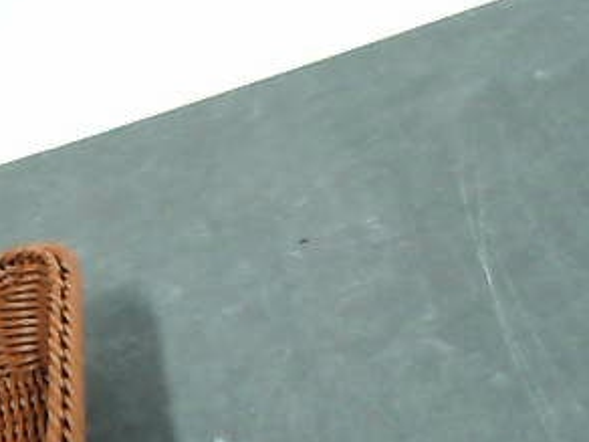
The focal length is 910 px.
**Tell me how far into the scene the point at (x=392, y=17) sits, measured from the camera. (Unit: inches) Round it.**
About 30 inches from the camera.

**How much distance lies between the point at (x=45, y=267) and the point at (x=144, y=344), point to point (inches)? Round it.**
approx 3 inches

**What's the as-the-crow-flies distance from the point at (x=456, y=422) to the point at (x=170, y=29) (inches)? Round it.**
18 inches

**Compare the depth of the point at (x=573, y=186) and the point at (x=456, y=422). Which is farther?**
The point at (x=573, y=186), it's more distant.

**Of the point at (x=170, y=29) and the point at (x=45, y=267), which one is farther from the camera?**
It's the point at (x=170, y=29).

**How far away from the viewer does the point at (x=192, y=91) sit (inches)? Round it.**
30 inches.

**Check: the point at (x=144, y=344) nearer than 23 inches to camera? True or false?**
True

